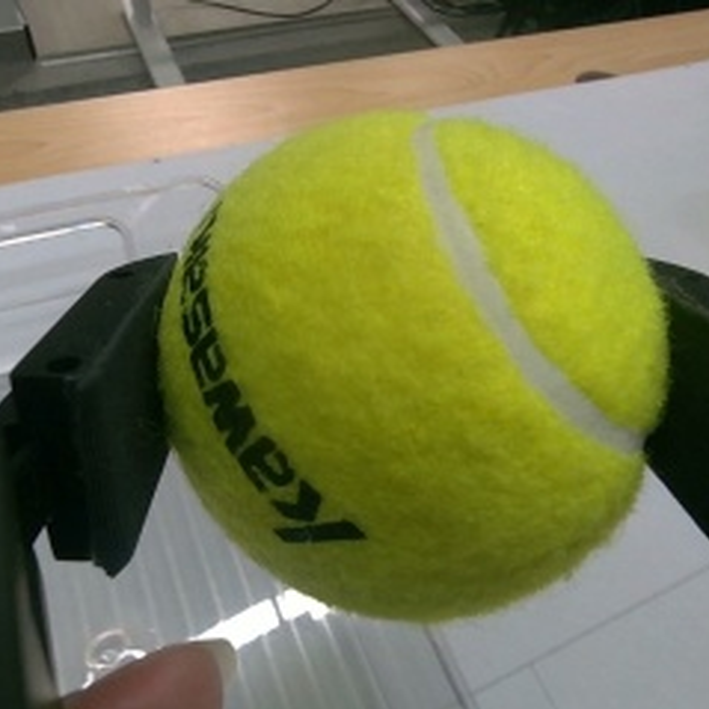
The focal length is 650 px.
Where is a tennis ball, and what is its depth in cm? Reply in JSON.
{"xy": [413, 318], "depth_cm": 7.0}
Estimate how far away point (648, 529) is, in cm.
25.1
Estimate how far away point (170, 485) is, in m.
0.238
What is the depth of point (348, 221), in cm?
7.4
